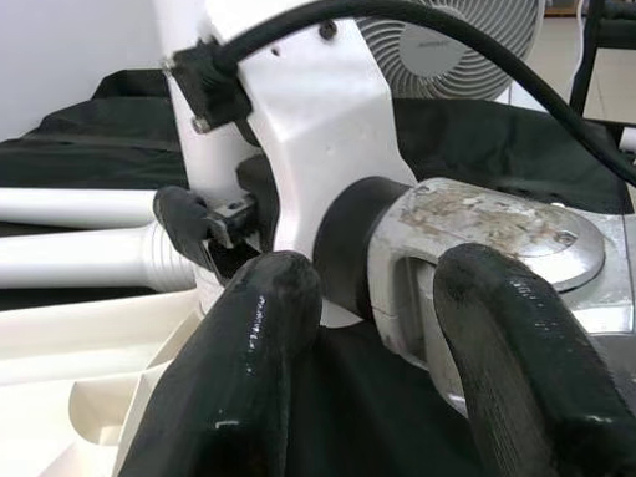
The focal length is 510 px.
Does the camera see the point at 87,202 at a greater distance than the point at 377,141? Answer yes or no. -> Yes
What's the distance to the point at 395,177 from the camera position (centimetres)? Answer in a sentence. -> From where the picture was taken, the point at 395,177 is about 16.3 cm away.
Give the depth of the point at 446,99 relative to the camera. (in centimetres) Answer in a sentence. -> The point at 446,99 lies at roughly 49.4 cm from the camera.
How distant is the point at 194,222 from the point at 395,177 (centimetres)? Answer in a sentence. -> The distance separating the point at 395,177 and the point at 194,222 is roughly 7.8 cm.
Less than 20 cm from the camera: is that where the point at 62,199 is? Answer yes or no. -> No
What's the camera's distance to the point at 542,236 (centimetres)? Answer in a sentence. -> The distance from the camera to the point at 542,236 is 11.7 cm.
depth from camera for the point at 194,222
(in centimetres) Answer in a sentence. -> The image puts the point at 194,222 at a depth of 19.2 cm.
